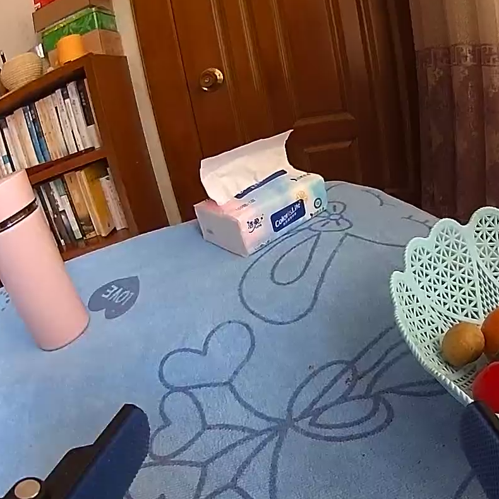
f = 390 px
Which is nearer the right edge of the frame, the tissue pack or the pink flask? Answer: The tissue pack.
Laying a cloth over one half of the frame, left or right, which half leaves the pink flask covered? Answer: Left.
